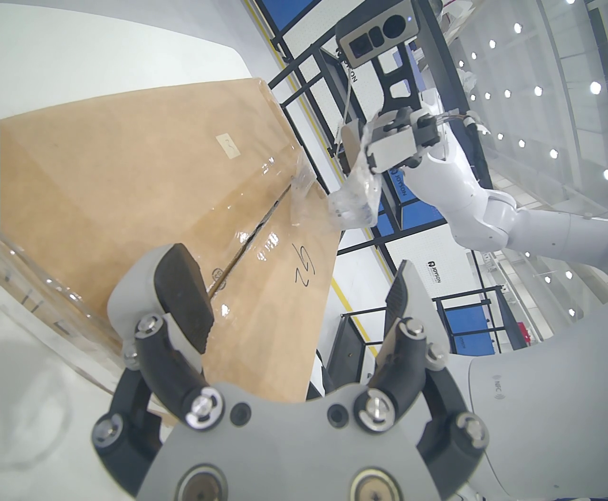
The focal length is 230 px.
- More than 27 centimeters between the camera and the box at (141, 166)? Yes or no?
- No
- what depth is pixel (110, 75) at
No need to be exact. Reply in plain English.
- The z-distance from the camera to pixel (110, 75) is 28 centimeters.
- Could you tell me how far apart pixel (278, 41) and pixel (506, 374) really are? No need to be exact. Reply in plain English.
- A straight line from pixel (278, 41) to pixel (506, 374) would be 336 centimeters long.
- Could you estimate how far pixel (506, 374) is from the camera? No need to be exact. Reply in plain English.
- The distance between the lens and pixel (506, 374) is 32 centimeters.
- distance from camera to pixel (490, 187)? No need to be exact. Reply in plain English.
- In this image, the depth of pixel (490, 187) is roughly 76 centimeters.
